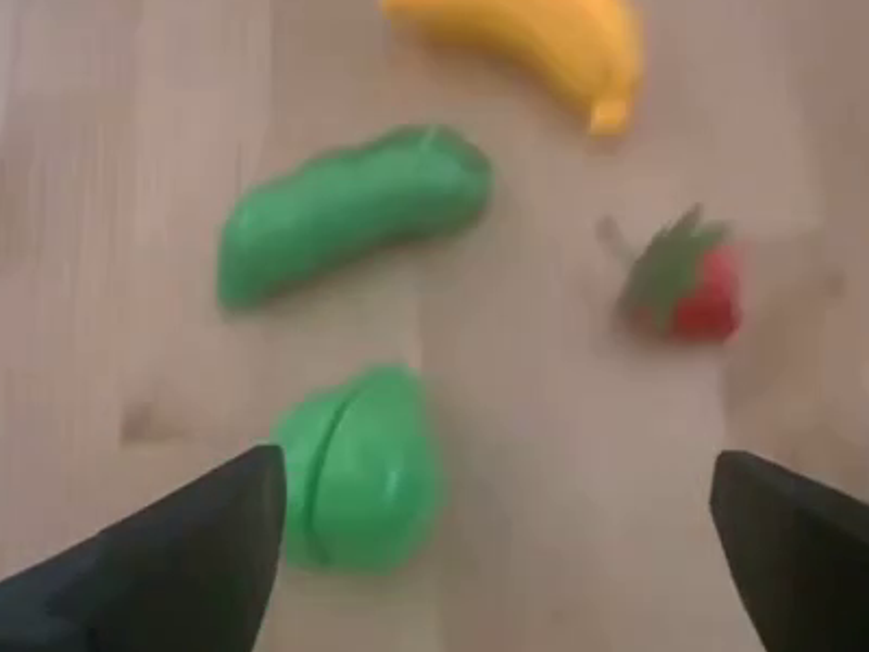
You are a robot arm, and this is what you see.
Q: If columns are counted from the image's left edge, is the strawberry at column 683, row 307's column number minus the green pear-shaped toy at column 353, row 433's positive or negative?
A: positive
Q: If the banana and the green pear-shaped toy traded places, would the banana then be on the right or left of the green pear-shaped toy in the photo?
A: left
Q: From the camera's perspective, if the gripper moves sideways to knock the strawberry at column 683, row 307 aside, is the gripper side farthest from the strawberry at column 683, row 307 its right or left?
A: left
